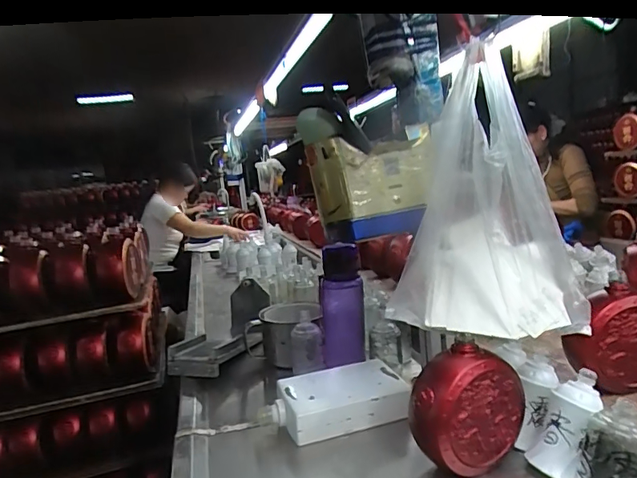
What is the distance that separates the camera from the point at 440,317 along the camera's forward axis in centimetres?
53.7

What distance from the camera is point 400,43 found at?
67.1 centimetres

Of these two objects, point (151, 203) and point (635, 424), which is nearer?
point (635, 424)

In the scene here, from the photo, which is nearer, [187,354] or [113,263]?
[187,354]

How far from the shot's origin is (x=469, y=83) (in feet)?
1.69

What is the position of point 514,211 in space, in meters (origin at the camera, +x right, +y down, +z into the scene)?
(0.214, -0.030, 0.506)

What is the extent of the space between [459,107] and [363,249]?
97.6 cm

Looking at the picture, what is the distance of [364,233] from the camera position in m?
0.61

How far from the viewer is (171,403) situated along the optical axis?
3.456ft

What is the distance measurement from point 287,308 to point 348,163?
0.42 metres

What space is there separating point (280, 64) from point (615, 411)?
149.3cm

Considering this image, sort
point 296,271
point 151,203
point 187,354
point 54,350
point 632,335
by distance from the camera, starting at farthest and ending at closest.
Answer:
point 151,203
point 296,271
point 54,350
point 187,354
point 632,335

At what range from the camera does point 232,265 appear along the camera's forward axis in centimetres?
178.0

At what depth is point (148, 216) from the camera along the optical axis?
2.58 m

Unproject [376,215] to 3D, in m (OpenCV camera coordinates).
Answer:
(0.075, -0.031, 0.605)

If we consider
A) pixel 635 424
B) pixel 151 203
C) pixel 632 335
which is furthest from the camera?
pixel 151 203

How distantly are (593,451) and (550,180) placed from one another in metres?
1.71

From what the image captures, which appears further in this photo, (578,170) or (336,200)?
(578,170)

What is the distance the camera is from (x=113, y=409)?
102.5cm

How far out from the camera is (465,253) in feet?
1.95

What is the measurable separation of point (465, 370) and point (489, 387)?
1.58 inches

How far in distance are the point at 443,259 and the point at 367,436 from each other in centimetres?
27.0

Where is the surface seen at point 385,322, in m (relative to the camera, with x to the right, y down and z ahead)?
(0.108, 0.136, 0.750)
